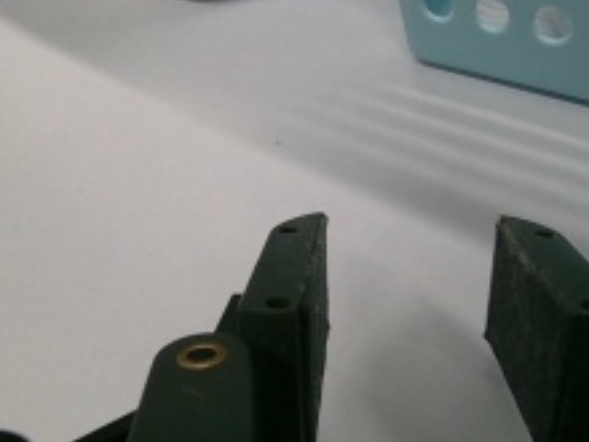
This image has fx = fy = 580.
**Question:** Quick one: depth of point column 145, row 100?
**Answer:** 7.7 in

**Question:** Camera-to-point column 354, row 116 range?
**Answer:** 6.4 in

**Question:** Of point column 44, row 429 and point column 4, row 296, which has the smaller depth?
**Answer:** Point column 44, row 429

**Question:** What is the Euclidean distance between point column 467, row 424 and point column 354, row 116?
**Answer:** 3.5 in

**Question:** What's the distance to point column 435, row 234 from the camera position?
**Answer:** 5.2 in

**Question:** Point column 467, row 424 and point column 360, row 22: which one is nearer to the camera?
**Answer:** Point column 467, row 424

